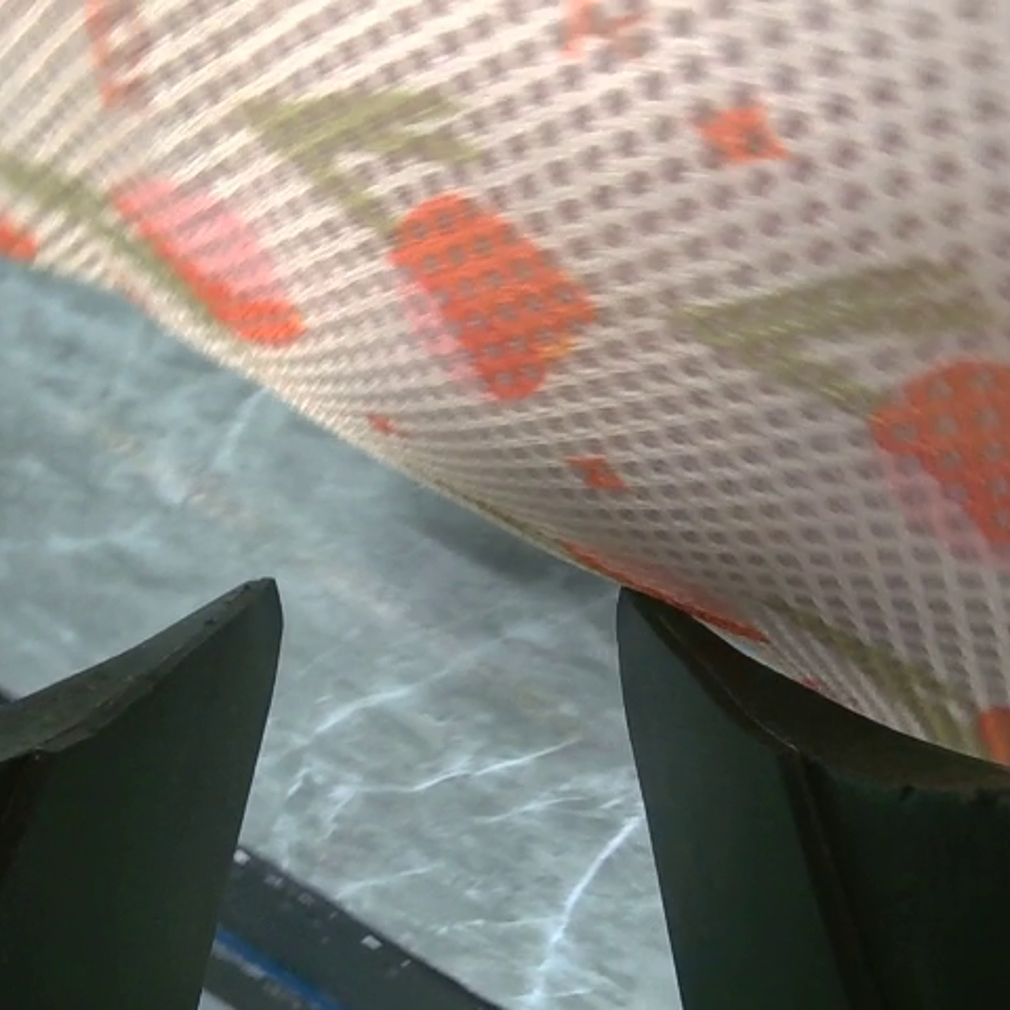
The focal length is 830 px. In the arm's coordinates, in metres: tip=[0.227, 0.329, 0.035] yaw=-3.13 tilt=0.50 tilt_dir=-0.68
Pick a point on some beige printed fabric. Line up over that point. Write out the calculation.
Beige printed fabric: pixel (735, 295)
Spot straight below the gripper: (487, 541)
Error right in the image ≈ 0.042 m
Error up in the image ≈ 0.064 m
Image right, in the arm's axes = (cos(yaw), sin(yaw)) = (cos(-3.13), sin(-3.13)) = (-1.000, -0.012)
Image up, in the arm's axes = (-sin(yaw), cos(yaw)) = (0.012, -1.000)
Move = error right × image right + error up × image up = 0.042 × (-1.000, -0.012) + 0.064 × (0.012, -1.000) = (-0.041, -0.065) m
Target = tip + move = (0.227, 0.329) + (-0.041, -0.065) = (0.186, 0.264) m
Distance to move = √((-0.041)² + (-0.065)²) = 0.077 m
Already lined up (within 0.02 m)? 0.077 ≥ 0.02, so no
